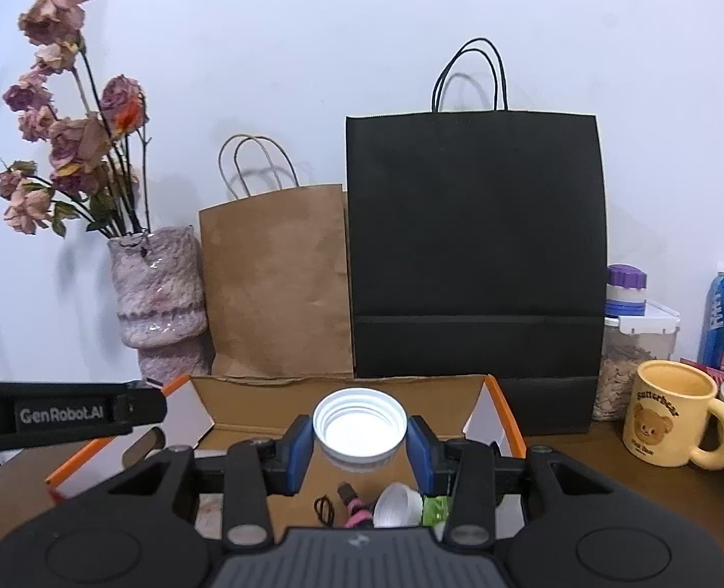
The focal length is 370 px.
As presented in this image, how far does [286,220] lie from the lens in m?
0.426

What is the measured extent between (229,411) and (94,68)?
0.705 meters

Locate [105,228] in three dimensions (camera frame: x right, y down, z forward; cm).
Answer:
(-34.8, -9.9, 42.7)

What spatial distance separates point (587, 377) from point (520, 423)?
3.32 inches

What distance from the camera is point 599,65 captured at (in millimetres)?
360

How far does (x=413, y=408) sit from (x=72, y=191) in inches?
18.01

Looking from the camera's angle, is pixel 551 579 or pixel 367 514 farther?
pixel 367 514

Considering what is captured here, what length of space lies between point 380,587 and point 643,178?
53.7 cm

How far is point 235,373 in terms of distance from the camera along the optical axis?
1.537 feet

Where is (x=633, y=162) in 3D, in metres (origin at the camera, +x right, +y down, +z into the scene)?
(0.351, -0.182, 0.378)

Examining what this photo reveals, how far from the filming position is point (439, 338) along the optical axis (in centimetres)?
35.7

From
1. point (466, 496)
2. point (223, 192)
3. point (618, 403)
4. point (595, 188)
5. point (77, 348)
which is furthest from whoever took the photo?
point (77, 348)

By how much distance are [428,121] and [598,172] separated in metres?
0.169

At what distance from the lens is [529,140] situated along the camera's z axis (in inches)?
12.19

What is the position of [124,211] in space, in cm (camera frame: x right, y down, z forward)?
(-31.8, -12.0, 43.1)

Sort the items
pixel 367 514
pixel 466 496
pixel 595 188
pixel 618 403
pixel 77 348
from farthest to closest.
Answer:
pixel 77 348 > pixel 618 403 > pixel 595 188 > pixel 367 514 > pixel 466 496

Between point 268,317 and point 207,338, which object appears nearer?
point 268,317

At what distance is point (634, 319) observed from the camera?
309 mm

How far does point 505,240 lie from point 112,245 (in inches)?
17.88

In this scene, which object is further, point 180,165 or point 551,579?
point 180,165

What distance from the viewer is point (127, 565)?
0.037 metres

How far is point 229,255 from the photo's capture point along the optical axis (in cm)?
45.6

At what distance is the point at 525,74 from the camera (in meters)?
0.388
